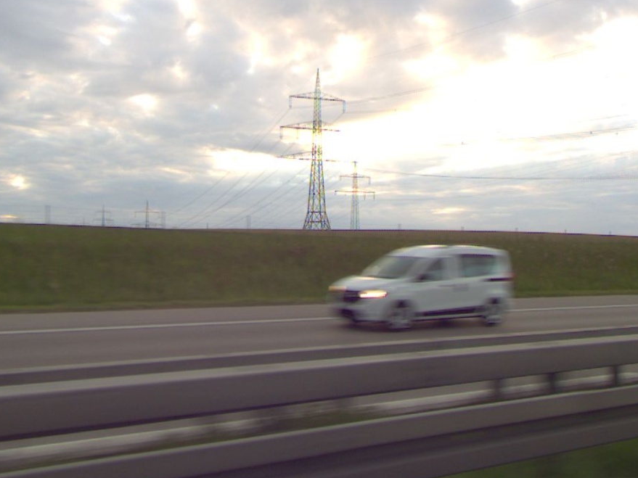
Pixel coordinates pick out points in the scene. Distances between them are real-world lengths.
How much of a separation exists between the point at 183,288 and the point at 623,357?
18.0 meters

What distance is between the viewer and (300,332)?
14.4m

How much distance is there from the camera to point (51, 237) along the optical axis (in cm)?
2542

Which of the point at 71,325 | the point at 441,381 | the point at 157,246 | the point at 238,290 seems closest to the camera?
the point at 441,381

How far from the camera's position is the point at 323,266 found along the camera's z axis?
28.8 metres

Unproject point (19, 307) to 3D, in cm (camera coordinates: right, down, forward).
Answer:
(-725, 160, 1681)

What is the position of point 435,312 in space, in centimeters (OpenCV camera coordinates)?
(261, 163, 1652)

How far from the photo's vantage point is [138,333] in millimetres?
13442

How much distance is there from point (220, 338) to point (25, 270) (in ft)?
37.8

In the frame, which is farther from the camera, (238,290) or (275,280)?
(275,280)

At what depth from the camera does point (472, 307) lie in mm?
16455

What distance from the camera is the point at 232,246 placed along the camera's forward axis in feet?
97.4

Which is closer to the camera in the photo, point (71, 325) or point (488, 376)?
point (488, 376)

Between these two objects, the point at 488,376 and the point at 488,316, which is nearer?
the point at 488,376

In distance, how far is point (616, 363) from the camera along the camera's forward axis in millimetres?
4734

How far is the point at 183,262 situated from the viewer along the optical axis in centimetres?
2533

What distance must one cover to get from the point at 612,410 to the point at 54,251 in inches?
858

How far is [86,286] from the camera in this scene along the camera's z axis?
69.2 ft

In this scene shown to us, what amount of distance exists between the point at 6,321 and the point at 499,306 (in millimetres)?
10950

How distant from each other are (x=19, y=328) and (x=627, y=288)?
85.0 feet

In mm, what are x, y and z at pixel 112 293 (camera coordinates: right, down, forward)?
(-5982, 1514, 20294)

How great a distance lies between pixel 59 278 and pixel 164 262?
14.9ft

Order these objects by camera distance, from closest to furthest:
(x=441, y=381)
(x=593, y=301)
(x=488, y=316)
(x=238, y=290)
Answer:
(x=441, y=381) → (x=488, y=316) → (x=238, y=290) → (x=593, y=301)
